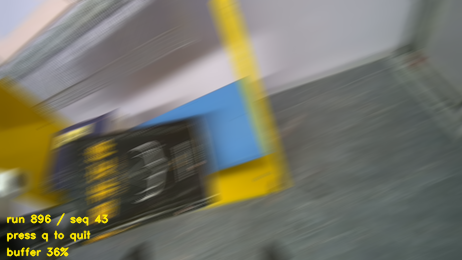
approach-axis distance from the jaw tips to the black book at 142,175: 186mm.
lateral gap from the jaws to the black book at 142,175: Left 94mm.
